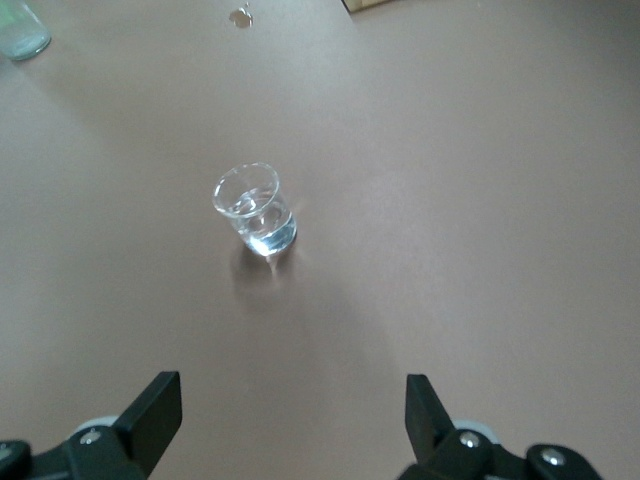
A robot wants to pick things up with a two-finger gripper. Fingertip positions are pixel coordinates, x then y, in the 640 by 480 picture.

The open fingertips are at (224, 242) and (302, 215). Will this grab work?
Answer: Yes

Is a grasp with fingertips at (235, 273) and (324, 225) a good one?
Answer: No

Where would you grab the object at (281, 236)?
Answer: [[217, 234], [298, 188]]

